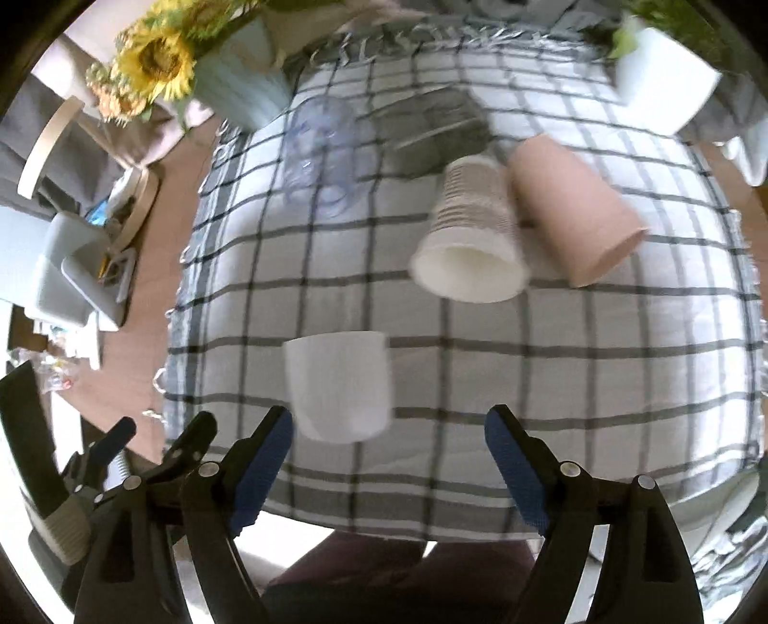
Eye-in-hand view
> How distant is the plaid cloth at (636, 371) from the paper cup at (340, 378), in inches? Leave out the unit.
8.8
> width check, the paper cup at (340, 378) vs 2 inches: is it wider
Yes
